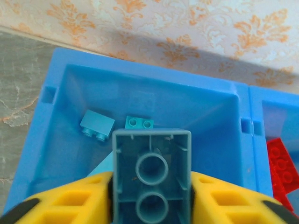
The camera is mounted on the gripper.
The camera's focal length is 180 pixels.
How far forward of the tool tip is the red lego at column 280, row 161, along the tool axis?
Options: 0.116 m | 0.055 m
0.116 m
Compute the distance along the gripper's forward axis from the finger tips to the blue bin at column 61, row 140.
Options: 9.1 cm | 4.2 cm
4.2 cm
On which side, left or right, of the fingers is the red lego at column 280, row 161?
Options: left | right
right
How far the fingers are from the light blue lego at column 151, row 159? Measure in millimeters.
18 mm
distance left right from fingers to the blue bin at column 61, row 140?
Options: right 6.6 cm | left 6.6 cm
left 6.6 cm
